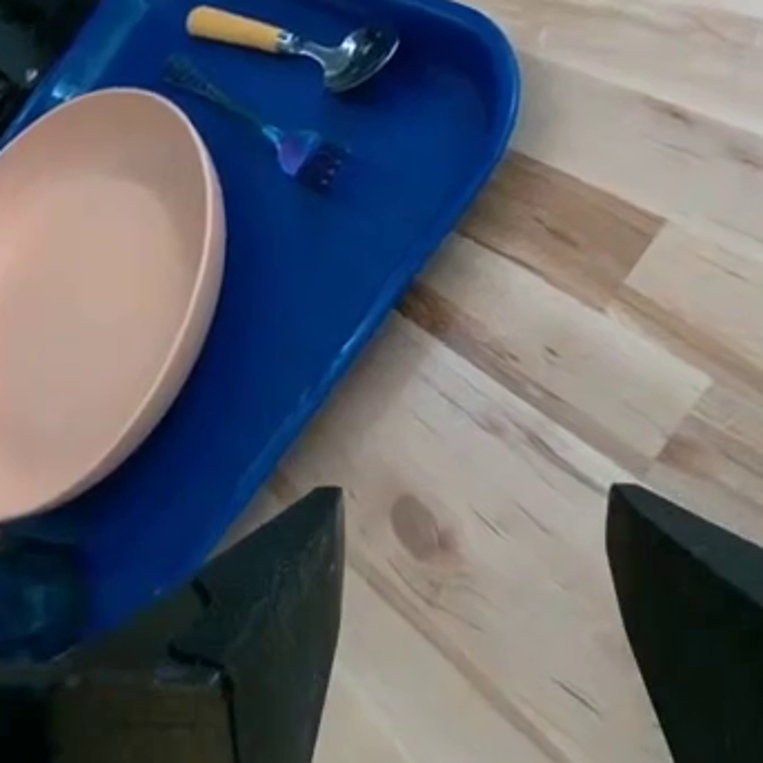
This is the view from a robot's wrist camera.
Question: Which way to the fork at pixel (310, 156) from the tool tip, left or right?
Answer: Left

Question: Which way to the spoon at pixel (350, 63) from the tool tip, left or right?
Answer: Left

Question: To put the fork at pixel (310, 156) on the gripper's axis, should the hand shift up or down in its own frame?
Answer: Up

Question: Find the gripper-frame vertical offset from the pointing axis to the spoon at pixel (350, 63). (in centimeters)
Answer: Up 8.3 cm

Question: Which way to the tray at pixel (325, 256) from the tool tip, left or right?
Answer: Left

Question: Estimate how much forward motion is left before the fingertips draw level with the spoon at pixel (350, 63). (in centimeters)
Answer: 31.2 cm

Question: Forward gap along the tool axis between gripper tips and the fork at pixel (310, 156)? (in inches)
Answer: 11.4 in

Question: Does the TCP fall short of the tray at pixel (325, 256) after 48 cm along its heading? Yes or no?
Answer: No

